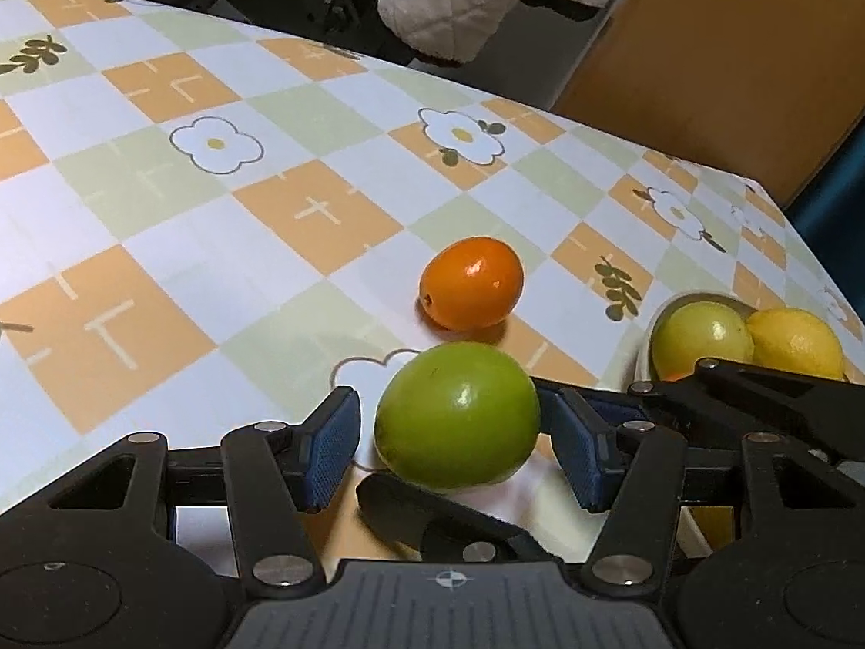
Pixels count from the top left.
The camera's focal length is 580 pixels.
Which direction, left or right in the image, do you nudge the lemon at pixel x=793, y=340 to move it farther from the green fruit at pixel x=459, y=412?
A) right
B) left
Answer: A
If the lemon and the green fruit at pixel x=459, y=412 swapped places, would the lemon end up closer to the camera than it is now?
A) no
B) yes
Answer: B
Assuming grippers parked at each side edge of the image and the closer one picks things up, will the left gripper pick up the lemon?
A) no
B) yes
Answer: A
